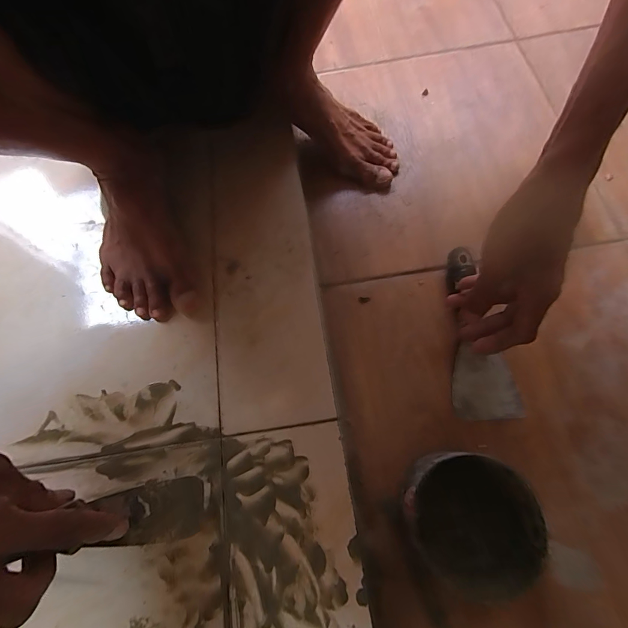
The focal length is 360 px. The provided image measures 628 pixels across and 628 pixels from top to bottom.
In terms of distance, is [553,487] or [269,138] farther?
[269,138]

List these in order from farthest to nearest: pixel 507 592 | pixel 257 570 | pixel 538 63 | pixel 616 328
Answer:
pixel 538 63, pixel 616 328, pixel 257 570, pixel 507 592

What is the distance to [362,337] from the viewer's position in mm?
434

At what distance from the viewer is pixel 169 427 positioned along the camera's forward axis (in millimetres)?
366

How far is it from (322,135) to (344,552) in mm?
485

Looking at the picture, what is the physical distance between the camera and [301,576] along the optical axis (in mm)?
310

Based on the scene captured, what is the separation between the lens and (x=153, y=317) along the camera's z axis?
40.7 cm

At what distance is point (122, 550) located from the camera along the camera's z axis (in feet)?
1.07

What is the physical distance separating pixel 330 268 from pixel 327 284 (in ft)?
0.08

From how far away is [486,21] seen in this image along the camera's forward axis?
0.63m

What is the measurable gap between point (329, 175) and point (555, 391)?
0.39m

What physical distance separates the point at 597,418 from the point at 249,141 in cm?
52.5

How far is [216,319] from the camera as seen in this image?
0.41 meters

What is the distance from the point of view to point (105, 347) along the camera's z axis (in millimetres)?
407

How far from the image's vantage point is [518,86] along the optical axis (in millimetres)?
559

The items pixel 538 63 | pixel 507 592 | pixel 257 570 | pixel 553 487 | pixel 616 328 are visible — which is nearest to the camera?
pixel 507 592

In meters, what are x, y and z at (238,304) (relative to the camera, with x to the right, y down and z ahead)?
(-0.088, -0.012, 0.414)

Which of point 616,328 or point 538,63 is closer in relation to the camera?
point 616,328

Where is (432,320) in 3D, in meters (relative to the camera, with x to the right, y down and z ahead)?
(0.142, 0.008, 0.426)

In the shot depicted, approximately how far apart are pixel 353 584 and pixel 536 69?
755 millimetres

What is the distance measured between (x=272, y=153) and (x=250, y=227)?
0.358 ft

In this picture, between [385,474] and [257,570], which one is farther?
[385,474]

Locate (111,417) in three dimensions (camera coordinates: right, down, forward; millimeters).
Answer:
(-214, 109, 375)
